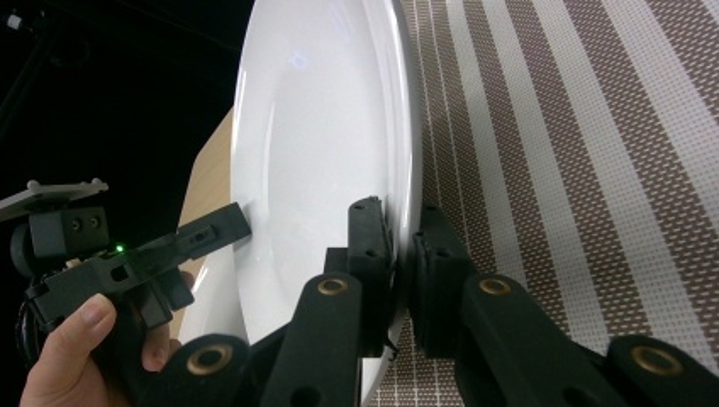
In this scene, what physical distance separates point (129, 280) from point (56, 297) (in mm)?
43

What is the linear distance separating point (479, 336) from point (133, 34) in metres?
1.873

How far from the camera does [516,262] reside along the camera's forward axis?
14.7cm

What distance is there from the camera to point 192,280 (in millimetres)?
271

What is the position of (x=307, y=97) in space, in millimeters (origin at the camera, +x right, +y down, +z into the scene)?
(-27, -56, 196)

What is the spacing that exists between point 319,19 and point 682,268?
17.1cm

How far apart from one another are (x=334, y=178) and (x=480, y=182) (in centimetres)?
6.8

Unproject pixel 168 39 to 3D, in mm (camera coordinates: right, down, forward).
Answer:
(-831, -713, 1599)

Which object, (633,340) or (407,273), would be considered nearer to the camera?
(633,340)

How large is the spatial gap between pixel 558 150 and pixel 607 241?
42 millimetres

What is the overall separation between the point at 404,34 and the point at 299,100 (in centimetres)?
13.0

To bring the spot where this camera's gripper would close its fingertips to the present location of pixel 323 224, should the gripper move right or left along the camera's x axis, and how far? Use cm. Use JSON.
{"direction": "left", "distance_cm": 2.7}

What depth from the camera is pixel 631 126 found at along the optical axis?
0.419ft

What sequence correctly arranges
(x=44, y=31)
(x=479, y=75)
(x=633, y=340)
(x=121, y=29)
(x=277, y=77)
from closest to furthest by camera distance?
1. (x=633, y=340)
2. (x=479, y=75)
3. (x=277, y=77)
4. (x=44, y=31)
5. (x=121, y=29)

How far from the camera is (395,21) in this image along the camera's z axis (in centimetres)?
8.3

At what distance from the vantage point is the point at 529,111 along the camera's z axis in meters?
0.162

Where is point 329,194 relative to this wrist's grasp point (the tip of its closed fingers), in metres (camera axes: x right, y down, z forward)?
(-0.023, -0.011, 0.066)

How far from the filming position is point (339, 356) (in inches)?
2.07

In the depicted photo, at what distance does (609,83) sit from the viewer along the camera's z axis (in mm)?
138

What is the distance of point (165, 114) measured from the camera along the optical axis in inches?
62.16

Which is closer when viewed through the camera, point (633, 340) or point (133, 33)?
point (633, 340)

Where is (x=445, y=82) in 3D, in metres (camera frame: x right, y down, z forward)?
(0.050, -0.070, 0.213)

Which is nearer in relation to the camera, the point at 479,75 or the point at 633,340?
the point at 633,340

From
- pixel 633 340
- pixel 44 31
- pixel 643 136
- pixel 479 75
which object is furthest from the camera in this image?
pixel 44 31

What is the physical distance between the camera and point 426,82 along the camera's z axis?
0.227 meters

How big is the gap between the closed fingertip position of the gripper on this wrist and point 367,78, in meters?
0.061

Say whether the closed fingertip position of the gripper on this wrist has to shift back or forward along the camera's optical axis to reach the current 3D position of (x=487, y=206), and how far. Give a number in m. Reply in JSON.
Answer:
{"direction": "forward", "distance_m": 0.053}
